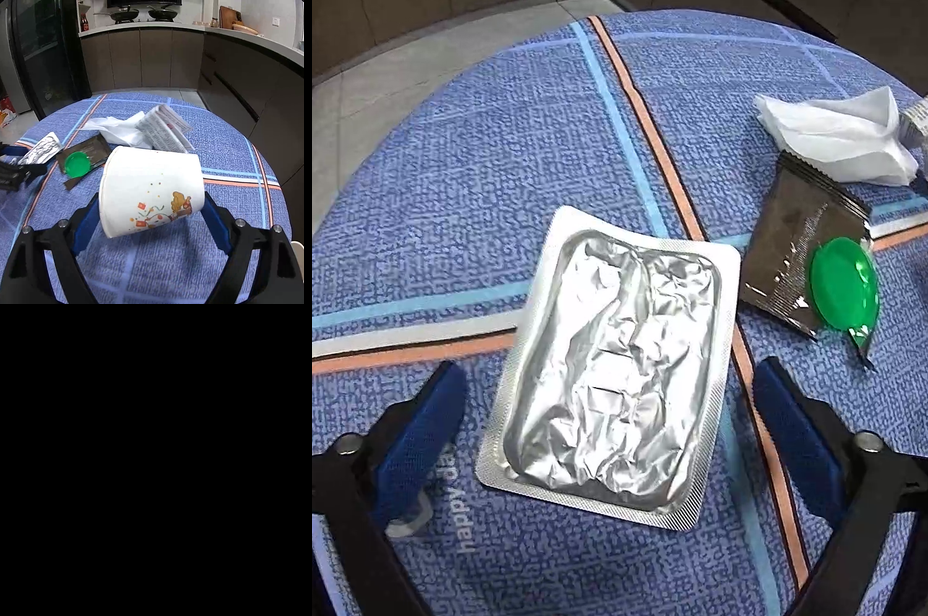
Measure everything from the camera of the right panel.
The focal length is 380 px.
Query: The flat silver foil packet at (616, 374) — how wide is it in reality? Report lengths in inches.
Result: 2.6 in
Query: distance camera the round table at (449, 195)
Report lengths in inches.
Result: 5.8 in
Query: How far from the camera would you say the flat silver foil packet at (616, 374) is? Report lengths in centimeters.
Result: 11.1 cm
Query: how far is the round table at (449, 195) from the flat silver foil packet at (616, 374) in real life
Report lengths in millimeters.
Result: 99 mm
